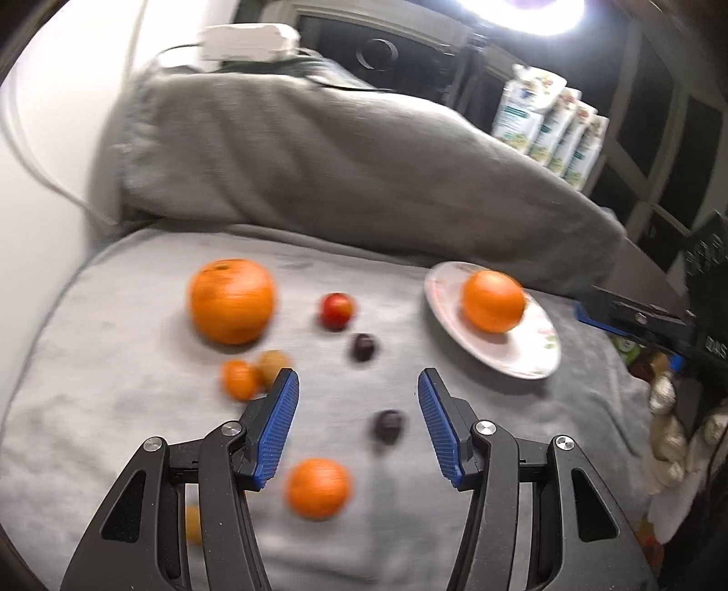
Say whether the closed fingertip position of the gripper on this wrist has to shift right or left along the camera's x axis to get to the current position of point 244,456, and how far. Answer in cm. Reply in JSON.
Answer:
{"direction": "left", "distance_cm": 3.4}

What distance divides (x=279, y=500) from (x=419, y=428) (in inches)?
4.47

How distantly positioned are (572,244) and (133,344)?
59.3 cm

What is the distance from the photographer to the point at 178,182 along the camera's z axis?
24.8 centimetres

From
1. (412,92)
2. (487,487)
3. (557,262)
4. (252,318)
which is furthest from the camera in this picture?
(412,92)

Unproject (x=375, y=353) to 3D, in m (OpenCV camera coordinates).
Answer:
(0.013, 0.043, 0.228)

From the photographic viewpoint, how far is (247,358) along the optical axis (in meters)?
0.199

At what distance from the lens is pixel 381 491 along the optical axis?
0.149m

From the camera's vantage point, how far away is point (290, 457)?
0.153 meters

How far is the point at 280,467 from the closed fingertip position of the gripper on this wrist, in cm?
8.4

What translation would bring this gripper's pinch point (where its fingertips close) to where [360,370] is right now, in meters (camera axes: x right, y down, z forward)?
(0.001, 0.020, 0.090)

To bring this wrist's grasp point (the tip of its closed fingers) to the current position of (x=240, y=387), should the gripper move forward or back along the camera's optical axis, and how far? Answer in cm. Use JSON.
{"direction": "forward", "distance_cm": 3.8}

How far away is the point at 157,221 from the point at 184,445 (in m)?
0.314

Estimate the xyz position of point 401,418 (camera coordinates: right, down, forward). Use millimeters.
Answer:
(29, 79, 176)

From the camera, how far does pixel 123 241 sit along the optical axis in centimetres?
23.6

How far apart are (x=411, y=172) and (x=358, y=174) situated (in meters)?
0.057

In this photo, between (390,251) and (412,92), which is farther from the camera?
(412,92)

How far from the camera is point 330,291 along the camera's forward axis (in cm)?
28.1

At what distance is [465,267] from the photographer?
341 millimetres

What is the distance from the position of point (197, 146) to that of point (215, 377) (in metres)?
0.247

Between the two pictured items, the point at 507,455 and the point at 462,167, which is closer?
the point at 507,455

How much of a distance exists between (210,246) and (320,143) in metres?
0.164

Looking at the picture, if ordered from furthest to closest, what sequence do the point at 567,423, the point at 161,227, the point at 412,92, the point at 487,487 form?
the point at 412,92
the point at 161,227
the point at 567,423
the point at 487,487

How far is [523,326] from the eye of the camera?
30.9cm

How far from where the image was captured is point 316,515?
0.113 metres

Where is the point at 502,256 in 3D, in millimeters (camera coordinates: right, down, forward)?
(212, -68, 372)
